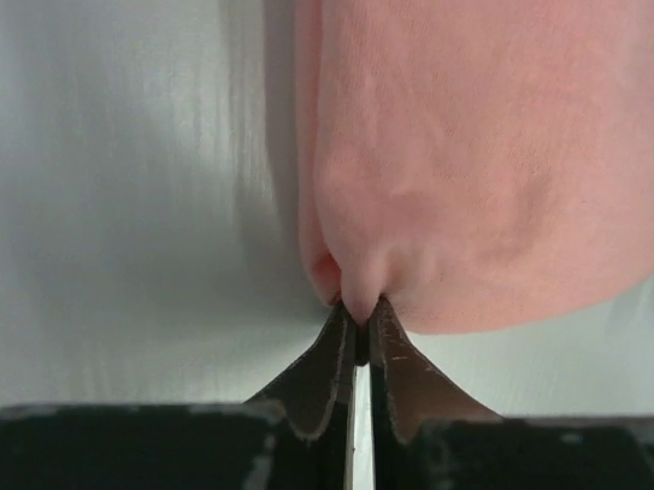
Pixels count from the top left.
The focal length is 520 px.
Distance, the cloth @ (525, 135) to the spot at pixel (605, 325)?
14.1 centimeters
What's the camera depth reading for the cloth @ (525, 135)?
13.9 centimeters
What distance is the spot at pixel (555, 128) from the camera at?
14.3 centimeters
